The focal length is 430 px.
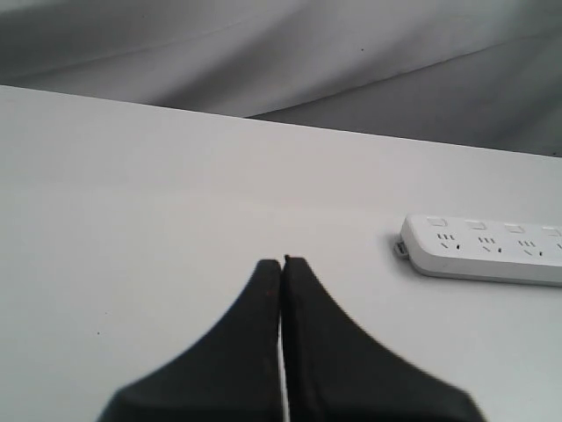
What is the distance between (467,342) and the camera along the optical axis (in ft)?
1.146

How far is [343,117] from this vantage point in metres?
0.826

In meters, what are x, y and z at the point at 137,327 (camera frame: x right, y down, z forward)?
(-0.104, 0.100, 0.320)

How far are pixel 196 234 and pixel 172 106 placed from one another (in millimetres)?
429

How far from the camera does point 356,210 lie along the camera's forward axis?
1.586 ft

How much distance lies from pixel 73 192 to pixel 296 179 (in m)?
0.244

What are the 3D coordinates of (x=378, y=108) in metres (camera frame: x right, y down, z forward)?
(0.189, -0.158, 0.825)

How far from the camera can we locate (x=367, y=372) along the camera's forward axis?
0.064 meters

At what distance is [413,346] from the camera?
0.338m

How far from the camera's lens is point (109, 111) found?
610 millimetres

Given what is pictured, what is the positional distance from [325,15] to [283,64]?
10.5cm

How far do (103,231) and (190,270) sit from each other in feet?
0.312

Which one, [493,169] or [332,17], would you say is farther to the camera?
[332,17]

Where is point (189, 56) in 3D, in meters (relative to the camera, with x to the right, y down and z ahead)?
(-0.153, -0.228, 0.736)

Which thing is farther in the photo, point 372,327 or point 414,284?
point 414,284

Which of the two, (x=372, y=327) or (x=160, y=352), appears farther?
(x=372, y=327)

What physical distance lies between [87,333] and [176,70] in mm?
536

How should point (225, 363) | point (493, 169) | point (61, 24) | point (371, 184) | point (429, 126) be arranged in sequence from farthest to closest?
1. point (429, 126)
2. point (61, 24)
3. point (493, 169)
4. point (371, 184)
5. point (225, 363)

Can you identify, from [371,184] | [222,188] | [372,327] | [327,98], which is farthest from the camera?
[327,98]

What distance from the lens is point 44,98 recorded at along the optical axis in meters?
0.615

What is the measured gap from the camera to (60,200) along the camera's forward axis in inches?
17.01

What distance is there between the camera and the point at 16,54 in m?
0.707

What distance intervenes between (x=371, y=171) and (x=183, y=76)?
15.20 inches
